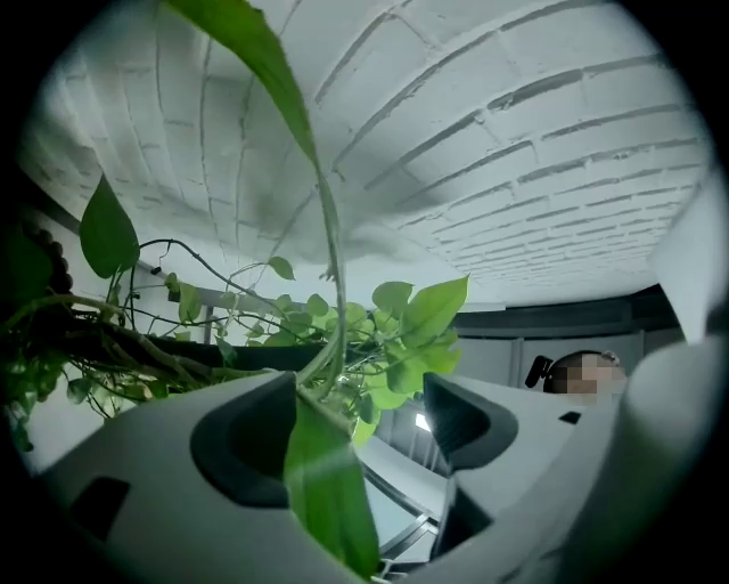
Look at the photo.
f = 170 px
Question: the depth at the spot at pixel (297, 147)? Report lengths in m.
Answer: Approximately 0.185 metres.

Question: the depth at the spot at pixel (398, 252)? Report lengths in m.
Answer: Approximately 0.511 metres.

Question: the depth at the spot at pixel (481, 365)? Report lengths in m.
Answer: Approximately 1.660 metres.

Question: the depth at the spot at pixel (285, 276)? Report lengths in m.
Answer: Approximately 0.530 metres.

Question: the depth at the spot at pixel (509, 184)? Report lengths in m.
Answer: Approximately 0.197 metres.

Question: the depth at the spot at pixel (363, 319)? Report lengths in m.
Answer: Approximately 0.703 metres.

